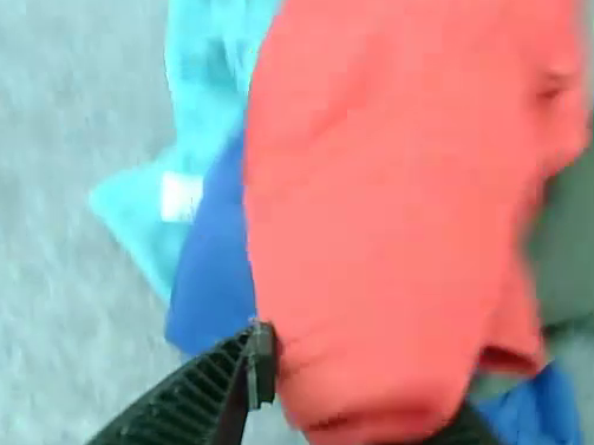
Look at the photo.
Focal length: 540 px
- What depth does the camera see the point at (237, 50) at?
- Around 0.239 metres.
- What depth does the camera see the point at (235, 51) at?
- Around 0.239 metres.
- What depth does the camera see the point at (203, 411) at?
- Around 0.096 metres.
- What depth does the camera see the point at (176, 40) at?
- Around 0.241 metres.
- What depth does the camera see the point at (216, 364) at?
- Around 0.112 metres.
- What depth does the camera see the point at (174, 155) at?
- Around 0.244 metres.
